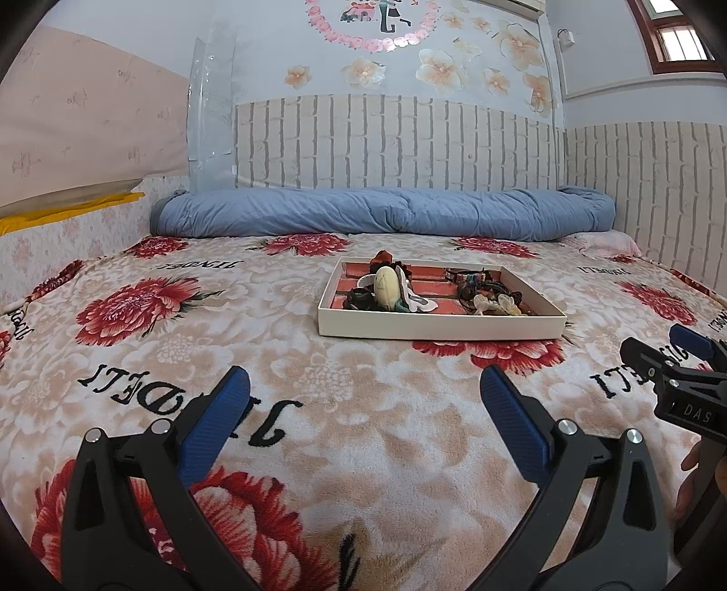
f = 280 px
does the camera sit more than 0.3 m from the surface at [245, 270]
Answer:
Yes.
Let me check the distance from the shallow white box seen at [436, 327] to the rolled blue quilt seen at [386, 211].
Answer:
About 0.668 m.
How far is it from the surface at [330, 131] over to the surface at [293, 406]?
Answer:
About 1.280 m.
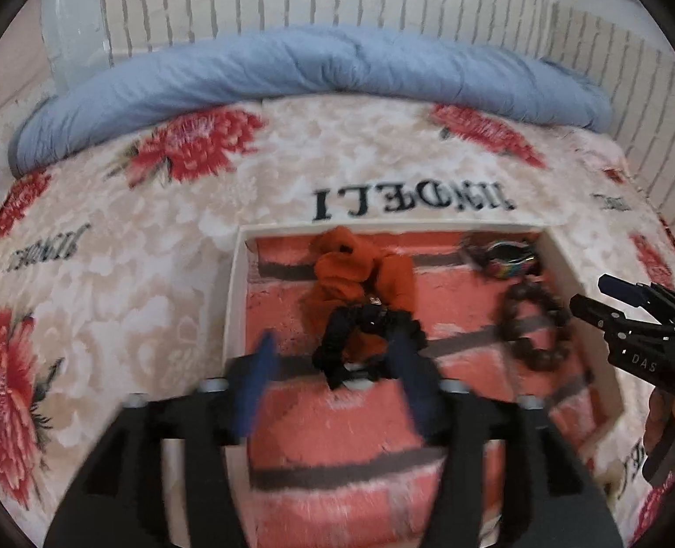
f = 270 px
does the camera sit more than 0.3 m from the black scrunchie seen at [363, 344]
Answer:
No.
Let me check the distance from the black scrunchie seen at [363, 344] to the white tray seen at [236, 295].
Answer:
About 0.090 m.
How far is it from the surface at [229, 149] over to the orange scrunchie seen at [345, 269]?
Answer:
About 0.291 m.
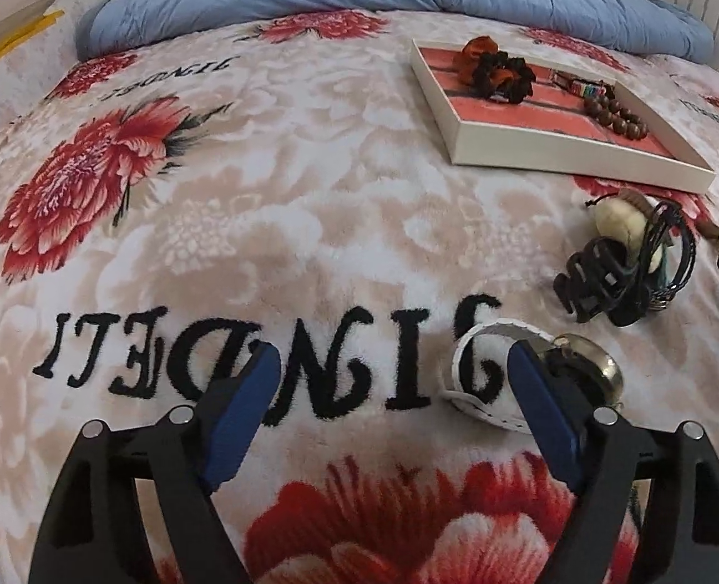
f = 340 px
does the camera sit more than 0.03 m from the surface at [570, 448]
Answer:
Yes.
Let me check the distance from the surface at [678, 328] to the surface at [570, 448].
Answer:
About 0.176 m.
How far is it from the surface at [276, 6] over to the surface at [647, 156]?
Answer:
About 0.749 m.
